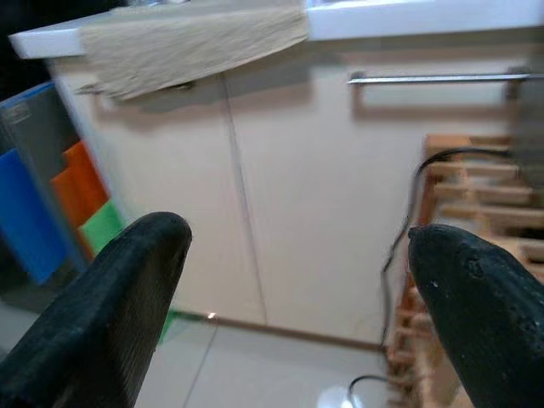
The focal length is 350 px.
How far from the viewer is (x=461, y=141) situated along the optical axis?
447mm

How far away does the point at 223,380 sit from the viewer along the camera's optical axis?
822mm

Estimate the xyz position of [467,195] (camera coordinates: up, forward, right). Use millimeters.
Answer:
(8, 384, 219)

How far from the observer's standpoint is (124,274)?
6.6 centimetres

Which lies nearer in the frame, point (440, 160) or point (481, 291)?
point (481, 291)

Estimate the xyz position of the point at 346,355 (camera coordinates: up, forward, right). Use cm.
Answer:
(-36.8, 82.1, 17.5)

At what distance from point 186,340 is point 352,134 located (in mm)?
709

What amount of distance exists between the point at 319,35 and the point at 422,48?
4.84 inches

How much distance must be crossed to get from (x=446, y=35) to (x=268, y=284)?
55.5cm

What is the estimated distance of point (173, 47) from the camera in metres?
0.449

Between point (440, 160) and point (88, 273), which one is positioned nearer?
point (88, 273)

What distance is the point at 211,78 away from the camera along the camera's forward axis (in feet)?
1.608

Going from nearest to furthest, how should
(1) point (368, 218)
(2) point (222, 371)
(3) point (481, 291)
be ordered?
1. (3) point (481, 291)
2. (1) point (368, 218)
3. (2) point (222, 371)

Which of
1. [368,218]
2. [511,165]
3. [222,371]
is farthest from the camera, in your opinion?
[222,371]

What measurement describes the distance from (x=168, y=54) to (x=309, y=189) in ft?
0.948

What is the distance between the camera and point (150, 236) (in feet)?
0.258

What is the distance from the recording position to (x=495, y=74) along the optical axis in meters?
0.396

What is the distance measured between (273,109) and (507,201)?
1.034ft

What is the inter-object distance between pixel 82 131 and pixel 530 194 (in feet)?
2.191

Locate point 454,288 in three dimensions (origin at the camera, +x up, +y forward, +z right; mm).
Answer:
(-20, 79, 42)

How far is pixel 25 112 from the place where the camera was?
1.803 feet

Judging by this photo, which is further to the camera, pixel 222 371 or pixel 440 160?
pixel 222 371

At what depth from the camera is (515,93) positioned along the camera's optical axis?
0.397m
